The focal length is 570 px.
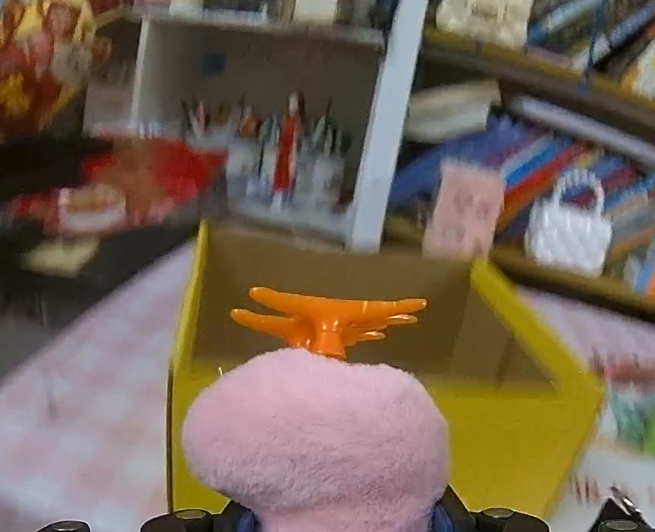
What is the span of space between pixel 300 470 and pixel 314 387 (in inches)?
0.66

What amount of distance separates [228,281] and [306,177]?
531mm

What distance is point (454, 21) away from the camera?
71.6 cm

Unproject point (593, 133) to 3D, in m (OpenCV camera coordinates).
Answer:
(0.393, -0.210, 0.774)

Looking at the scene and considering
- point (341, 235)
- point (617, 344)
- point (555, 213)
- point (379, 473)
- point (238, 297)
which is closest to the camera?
point (379, 473)

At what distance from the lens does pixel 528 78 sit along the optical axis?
0.79 meters

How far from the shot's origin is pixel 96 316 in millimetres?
515

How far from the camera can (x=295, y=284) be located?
18.59 inches

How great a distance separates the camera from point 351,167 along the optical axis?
98.9 cm

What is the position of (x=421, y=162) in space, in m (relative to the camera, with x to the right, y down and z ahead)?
(0.142, -0.161, 0.857)

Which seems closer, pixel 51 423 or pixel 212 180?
pixel 51 423

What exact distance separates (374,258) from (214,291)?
0.444 feet

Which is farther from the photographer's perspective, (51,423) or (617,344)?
(617,344)

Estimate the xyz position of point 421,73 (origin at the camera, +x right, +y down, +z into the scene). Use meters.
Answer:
(0.142, -0.304, 0.843)

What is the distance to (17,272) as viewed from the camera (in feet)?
1.93

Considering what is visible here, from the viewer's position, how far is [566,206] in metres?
0.81

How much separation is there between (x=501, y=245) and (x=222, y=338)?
51.3cm

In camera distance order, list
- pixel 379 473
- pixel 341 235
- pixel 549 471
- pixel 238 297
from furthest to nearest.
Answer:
pixel 341 235 → pixel 238 297 → pixel 549 471 → pixel 379 473

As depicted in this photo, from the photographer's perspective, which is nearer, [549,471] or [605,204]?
[549,471]

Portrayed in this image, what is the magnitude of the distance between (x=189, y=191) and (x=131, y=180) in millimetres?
87

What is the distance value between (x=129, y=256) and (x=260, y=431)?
22.17 inches

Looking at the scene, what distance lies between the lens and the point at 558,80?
2.386 feet

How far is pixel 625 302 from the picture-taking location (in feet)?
2.62
